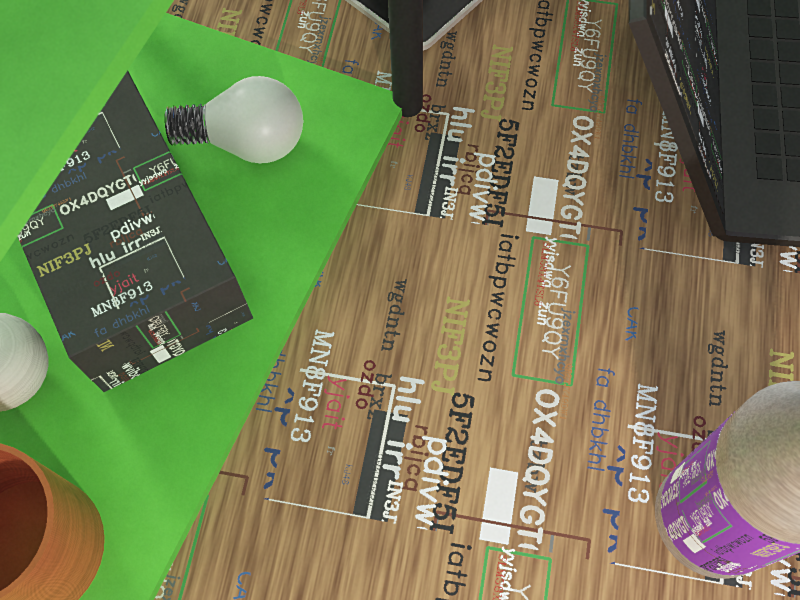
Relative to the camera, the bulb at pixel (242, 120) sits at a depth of 57 centimetres.
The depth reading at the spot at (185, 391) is 56 centimetres.
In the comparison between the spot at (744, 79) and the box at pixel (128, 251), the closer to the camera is the box at pixel (128, 251).
